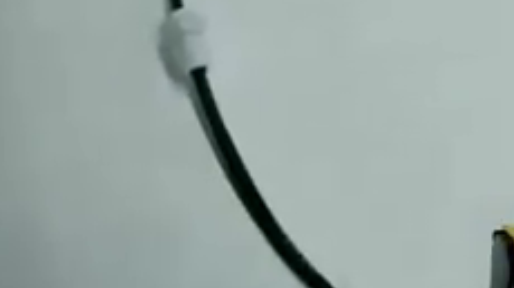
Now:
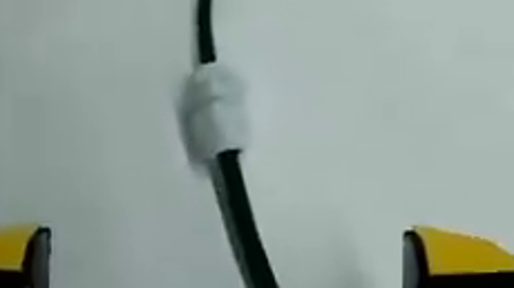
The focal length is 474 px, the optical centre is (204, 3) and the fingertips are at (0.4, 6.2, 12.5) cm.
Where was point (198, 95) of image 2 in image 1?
[172, 34]
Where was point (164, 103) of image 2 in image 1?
[145, 44]
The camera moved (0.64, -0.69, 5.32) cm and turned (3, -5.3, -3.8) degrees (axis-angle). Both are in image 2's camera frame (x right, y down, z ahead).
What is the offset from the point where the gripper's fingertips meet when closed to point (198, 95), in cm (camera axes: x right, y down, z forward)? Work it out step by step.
Match in image 1: (172, 34)
Lens distortion: small
With the camera's turn undone = (172, 34) rotated by (-3, 5.3, 3.8) degrees = (213, 58)
Shift in y = 58 - 95 = -37 px
Pixels from centre = 58 - 3 = 55 px
Depth = (focal length * move down - pixels from centre * move ahead) / shift = (474 * (-0.69) - 55 * 5.32) / (-37) = (-327.06 - 292.6) / (-37) = -619.66 / (-37) = 16.7 cm
Right of the camera = (x - centre x) * depth / focal length = (198 - 204) * 16.7 / 474 = -0.2 cm
Down from the camera = (y - centre y) * depth / focal length = (95 - 3) * 16.7 / 474 = 3.2 cm
From the fingertips = (right, down, depth) - fingertips = (-0.2, 3.2, 16.7) - (0.4, 6.2, 12.5) = (-0.6, -3.0, 4.2) cm
Would closing now pinch that exact spot? no
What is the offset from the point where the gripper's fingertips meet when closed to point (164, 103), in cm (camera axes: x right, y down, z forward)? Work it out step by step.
Match in image 1: (145, 44)
Lens distortion: small
With the camera's turn undone = (145, 44) rotated by (-3, 5.3, 3.8) degrees = (186, 66)
Shift in y = 66 - 103 = -37 px
Pixels from centre = 66 - 3 = 63 px
Depth = (focal length * move down - pixels from centre * move ahead) / shift = (474 * (-0.69) - 63 * 5.32) / (-37) = (-327.06 - 335.16) / (-37) = -662.22 / (-37) = 17.9 cm
Right of the camera = (x - centre x) * depth / focal length = (164 - 204) * 17.9 / 474 = -1.5 cm
Down from the camera = (y - centre y) * depth / focal length = (103 - 3) * 17.9 / 474 = 3.8 cm
From the fingertips = (right, down, depth) - fingertips = (-1.5, 3.8, 17.9) - (0.4, 6.2, 12.5) = (-1.9, -2.4, 5.4) cm
Would closing now pinch that exact spot? no
